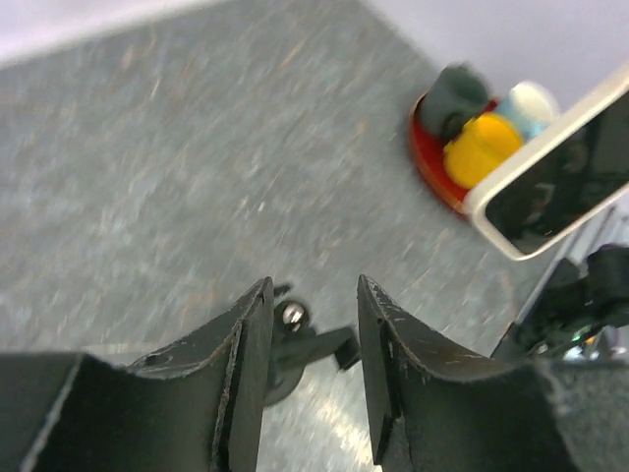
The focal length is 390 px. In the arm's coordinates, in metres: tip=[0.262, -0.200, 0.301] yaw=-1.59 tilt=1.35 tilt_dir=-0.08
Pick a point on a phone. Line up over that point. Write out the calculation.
Phone: pixel (568, 172)
Going straight down, the gripper lands at: (243, 376)
Gap right in the image ≈ 0.126 m
Gap up in the image ≈ 0.063 m
Image right, in the arm's axes = (cos(yaw), sin(yaw)) = (cos(-1.59), sin(-1.59)) = (-0.019, -1.000)
Image up, in the arm's axes = (-sin(yaw), cos(yaw)) = (1.000, -0.019)
Move = gap right × image right + gap up × image up = 0.126 × (-0.019, -1.000) + 0.063 × (1.000, -0.019) = (0.061, -0.127) m
Target = tip + move = (0.262, -0.200) + (0.061, -0.127) = (0.323, -0.327) m
Distance to move = √(0.061² + (-0.127)²) = 0.141 m
Lined up already (within 0.02 m)? 0.141 ≥ 0.02, so no
